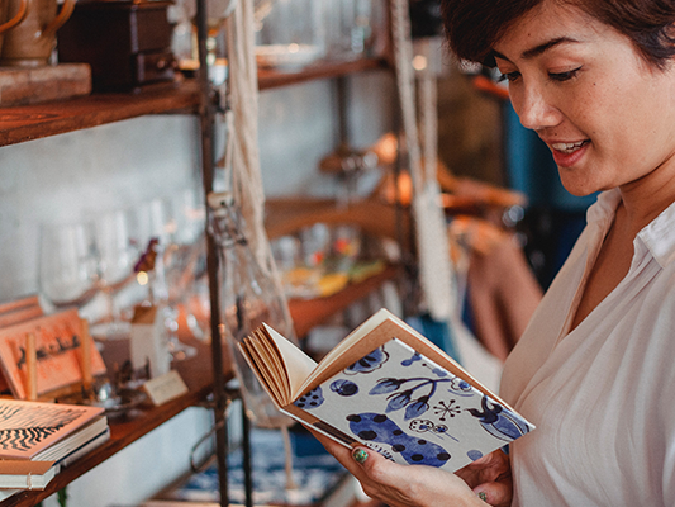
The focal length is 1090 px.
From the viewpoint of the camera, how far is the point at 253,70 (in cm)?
184

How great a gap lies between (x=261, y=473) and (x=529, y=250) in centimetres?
142

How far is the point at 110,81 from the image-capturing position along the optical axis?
5.64 feet

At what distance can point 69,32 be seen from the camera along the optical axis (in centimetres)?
176

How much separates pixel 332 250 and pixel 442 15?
146cm

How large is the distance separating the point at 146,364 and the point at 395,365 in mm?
720

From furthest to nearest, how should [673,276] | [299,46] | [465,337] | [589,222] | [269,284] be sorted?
1. [465,337]
2. [299,46]
3. [269,284]
4. [589,222]
5. [673,276]

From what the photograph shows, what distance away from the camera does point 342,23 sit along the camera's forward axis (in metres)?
2.59

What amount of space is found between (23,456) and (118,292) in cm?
67

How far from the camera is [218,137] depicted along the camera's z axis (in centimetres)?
177

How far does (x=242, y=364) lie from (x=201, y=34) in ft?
1.78

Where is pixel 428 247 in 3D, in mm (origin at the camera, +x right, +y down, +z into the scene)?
(229, -14, 2724)

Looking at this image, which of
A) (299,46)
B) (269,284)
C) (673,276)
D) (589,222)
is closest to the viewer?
(673,276)

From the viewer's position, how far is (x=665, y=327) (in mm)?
1146

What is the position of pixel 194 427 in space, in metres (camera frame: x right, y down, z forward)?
(-0.36, 0.44, 2.71)

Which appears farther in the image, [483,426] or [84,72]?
[84,72]

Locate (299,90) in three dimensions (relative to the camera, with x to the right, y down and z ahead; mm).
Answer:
(-111, -475, 3174)

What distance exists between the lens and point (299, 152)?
3194mm

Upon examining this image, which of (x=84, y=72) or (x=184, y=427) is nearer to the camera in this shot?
(x=84, y=72)

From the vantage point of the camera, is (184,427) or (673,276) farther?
(184,427)

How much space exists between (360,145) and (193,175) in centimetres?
111

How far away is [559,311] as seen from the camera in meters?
1.46

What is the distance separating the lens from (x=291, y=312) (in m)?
2.31
